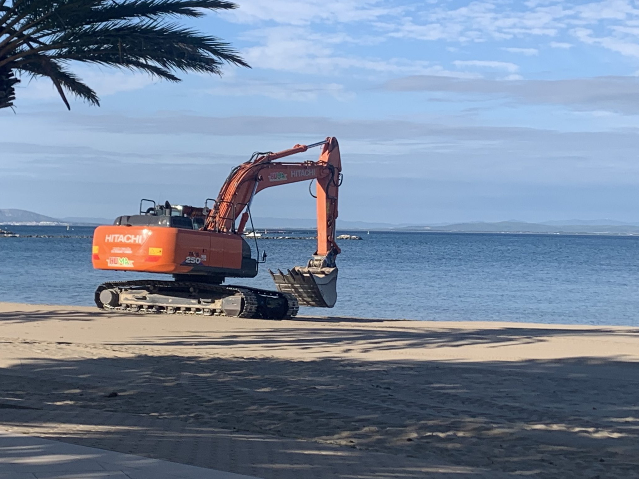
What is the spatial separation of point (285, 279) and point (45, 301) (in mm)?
11551

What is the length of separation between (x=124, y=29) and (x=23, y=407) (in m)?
4.34

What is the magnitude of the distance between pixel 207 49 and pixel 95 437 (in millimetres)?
5275

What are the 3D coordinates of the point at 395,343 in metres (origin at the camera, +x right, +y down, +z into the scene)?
(1.44, 1.98, 16.59)

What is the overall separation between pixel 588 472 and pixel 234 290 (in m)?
14.7

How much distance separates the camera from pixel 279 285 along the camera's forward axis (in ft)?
76.5

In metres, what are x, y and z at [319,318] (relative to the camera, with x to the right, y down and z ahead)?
(0.01, 2.11, 23.35)

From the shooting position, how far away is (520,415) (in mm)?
9744

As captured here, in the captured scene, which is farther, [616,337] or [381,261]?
[381,261]

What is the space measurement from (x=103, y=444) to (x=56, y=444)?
468 millimetres

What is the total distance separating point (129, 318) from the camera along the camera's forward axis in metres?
20.5

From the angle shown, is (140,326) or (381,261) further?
(381,261)

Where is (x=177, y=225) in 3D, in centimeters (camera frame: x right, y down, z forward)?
(-339, -33, 2077)

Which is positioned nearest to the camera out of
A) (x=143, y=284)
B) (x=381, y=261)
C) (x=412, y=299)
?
(x=143, y=284)

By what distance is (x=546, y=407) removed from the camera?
1030 cm

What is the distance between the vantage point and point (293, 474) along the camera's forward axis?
254 inches

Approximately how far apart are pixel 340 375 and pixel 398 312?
16704 millimetres

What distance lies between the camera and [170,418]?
9.16m

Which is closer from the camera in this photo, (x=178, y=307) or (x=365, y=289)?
(x=178, y=307)

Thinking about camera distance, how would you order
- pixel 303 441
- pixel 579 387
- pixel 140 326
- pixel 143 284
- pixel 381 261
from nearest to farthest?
pixel 303 441 < pixel 579 387 < pixel 140 326 < pixel 143 284 < pixel 381 261

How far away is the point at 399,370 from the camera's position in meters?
12.9

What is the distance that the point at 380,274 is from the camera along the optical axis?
50.1 meters

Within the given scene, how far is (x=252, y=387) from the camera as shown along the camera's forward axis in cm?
1109
